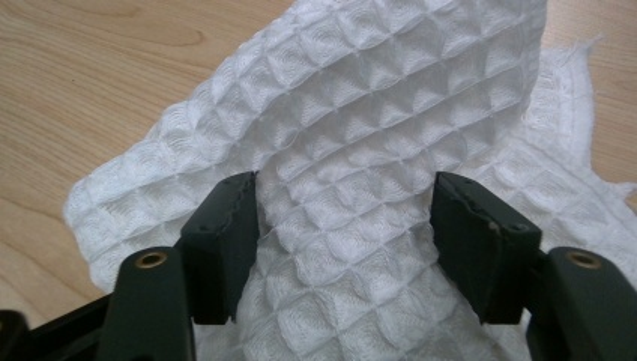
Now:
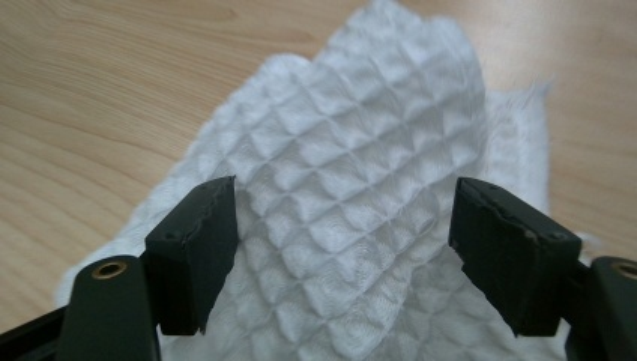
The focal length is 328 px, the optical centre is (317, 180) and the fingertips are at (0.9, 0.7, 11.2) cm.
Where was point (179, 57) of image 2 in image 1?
[127, 94]
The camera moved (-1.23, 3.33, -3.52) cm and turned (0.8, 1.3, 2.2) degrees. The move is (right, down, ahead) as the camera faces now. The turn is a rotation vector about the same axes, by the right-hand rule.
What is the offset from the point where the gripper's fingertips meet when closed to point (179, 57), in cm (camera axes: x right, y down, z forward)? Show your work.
Same point in image 1: (127, 94)
Lens distortion: small
Corrected for the turn = (127, 94) rotated by (-0.8, -1.3, -2.2) degrees = (114, 105)
Shift in x = 114 - 179 = -65 px
Pixels from centre = 114 - 317 = -203 px
Depth = (focal length × move right - pixels from centre × move ahead) / shift = (328 × (-1.23) - (-203) × (-3.52)) / (-65) = (-403.44 - 714.56) / (-65) = -1118 / (-65) = 17.2 cm
Right of the camera = (x - centre x) × depth / focal length = (179 - 317) × 17.2 / 328 = -7.2 cm
Down from the camera = (y - centre y) × depth / focal length = (57 - 180) × 17.2 / 328 = -6.4 cm
From the fingertips = (right, down, depth) - fingertips = (-7.2, -6.4, 17.2) - (0.9, 0.7, 11.2) = (-8.1, -7.1, 6.0) cm
Between the fingers? no
